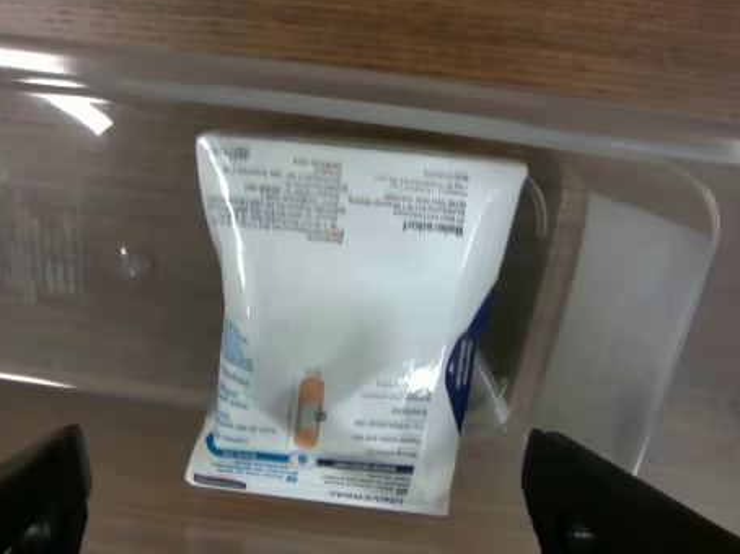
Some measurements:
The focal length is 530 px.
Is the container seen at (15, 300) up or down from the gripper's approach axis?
down
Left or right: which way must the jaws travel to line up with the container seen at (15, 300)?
left
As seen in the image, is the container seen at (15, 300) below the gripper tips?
no
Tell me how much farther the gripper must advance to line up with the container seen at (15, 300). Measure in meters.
0.102 m
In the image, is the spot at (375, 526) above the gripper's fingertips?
no
